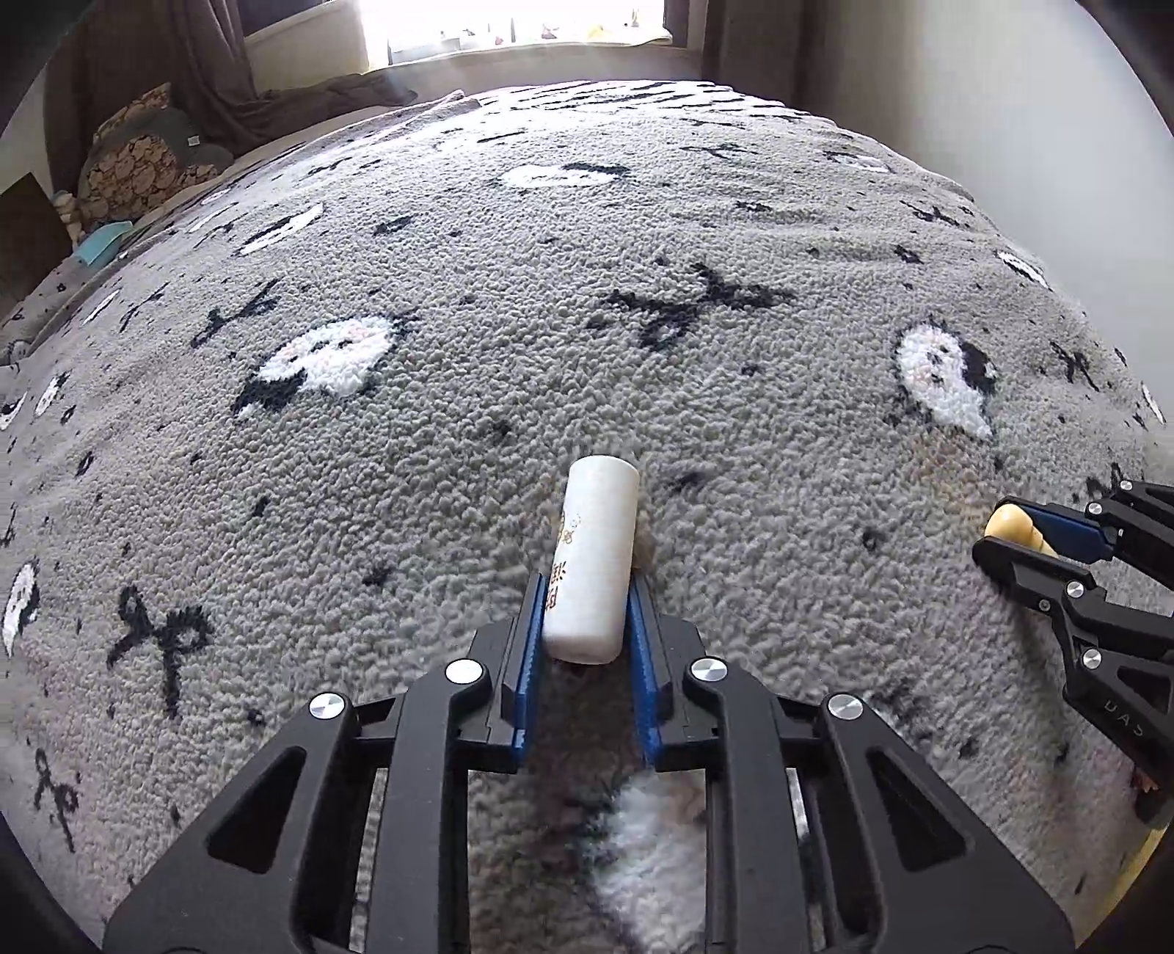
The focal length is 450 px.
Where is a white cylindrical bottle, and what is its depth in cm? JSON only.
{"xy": [593, 555], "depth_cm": 10.8}
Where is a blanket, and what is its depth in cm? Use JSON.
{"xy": [287, 459], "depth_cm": 15.2}
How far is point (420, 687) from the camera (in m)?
0.071
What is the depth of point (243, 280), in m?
0.249
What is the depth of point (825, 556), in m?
0.125
